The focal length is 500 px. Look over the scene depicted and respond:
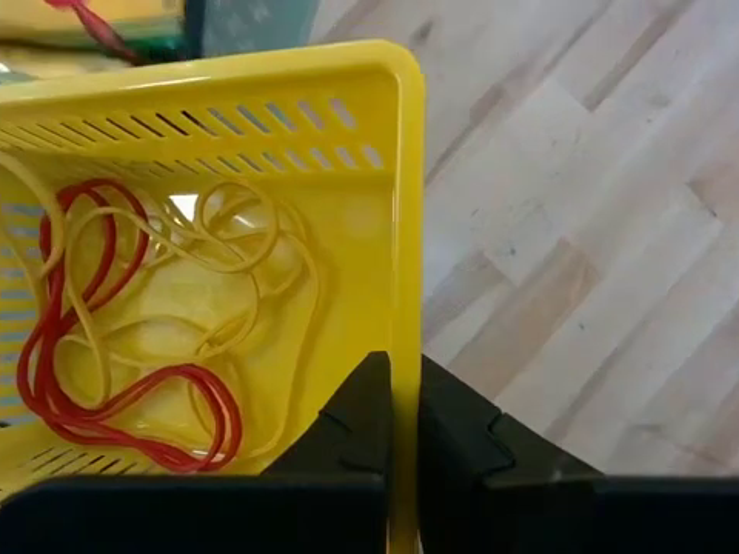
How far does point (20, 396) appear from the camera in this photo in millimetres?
170

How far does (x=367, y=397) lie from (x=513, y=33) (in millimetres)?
351

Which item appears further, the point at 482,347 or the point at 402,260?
the point at 482,347

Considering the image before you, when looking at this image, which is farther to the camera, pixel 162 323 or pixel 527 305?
pixel 527 305

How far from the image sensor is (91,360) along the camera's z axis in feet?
0.56

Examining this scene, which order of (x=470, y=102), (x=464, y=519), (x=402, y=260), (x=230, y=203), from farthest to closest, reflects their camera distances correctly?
(x=470, y=102), (x=230, y=203), (x=402, y=260), (x=464, y=519)

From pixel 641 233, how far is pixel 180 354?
0.34 m

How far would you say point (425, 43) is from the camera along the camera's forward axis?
34.9cm

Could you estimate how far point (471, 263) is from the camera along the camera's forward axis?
0.36m

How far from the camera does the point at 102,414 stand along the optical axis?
0.552ft

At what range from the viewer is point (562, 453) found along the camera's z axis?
0.209 ft

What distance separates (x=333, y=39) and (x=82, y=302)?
0.840ft

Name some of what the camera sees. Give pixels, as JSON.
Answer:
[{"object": "yellow bin", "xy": [187, 106]}]

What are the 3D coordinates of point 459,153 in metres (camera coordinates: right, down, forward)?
(0.063, -0.087, 0.355)

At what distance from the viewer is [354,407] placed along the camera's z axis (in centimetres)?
7.7

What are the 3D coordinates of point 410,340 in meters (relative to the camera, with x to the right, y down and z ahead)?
(0.007, 0.011, 0.089)

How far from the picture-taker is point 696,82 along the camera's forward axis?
0.37 m

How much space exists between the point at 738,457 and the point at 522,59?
341 mm
